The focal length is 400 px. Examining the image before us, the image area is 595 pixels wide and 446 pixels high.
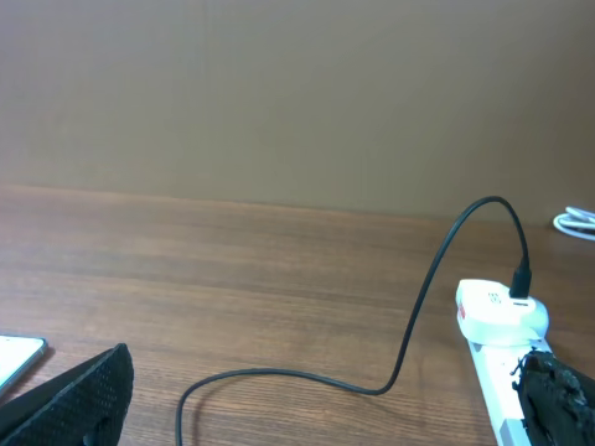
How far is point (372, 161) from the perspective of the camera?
0.600m

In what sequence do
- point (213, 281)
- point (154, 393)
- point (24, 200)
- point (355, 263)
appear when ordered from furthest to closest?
point (24, 200), point (355, 263), point (213, 281), point (154, 393)

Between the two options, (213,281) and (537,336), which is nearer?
(537,336)

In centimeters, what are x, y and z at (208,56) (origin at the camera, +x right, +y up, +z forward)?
(-12.2, 23.2, 56.8)

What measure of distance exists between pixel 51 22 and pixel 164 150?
22.3 centimetres

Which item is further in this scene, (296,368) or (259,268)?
(259,268)

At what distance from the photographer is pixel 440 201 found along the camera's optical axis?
61.2 cm

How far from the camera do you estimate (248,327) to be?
38.6cm

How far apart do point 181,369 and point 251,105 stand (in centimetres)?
38.6

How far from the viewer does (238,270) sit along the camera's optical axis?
18.74 inches

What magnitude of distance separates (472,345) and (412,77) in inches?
14.28

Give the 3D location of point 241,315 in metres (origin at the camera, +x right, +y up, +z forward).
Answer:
(-0.055, -0.091, 0.403)

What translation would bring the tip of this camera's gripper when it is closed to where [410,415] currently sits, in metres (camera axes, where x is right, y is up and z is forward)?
(0.079, -0.111, 0.202)

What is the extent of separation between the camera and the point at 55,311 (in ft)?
1.334

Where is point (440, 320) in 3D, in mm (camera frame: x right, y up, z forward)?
(145, -98, 396)

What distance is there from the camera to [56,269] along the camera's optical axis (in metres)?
0.473

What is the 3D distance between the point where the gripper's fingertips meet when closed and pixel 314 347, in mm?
278

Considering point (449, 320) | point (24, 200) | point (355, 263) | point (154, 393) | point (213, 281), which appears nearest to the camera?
point (154, 393)

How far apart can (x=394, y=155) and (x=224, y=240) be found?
0.902 ft

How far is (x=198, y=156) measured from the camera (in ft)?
2.092

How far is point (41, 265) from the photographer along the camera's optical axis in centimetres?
48.1

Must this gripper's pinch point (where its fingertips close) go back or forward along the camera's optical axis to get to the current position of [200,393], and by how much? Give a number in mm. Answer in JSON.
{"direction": "forward", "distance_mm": 223}

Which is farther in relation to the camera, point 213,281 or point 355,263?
point 355,263

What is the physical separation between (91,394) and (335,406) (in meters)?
0.257

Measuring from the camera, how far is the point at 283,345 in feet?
1.197

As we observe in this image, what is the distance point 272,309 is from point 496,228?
379mm

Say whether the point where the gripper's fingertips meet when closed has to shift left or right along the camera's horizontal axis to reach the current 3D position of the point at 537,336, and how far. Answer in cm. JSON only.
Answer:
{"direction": "right", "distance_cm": 19.3}
